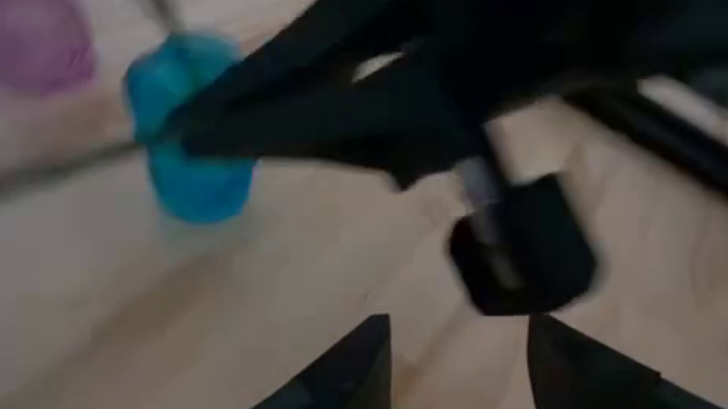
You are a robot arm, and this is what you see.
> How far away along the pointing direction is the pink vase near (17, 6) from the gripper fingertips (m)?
0.225 meters.
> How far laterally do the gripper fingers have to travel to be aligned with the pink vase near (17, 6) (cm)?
24.4 centimeters left.
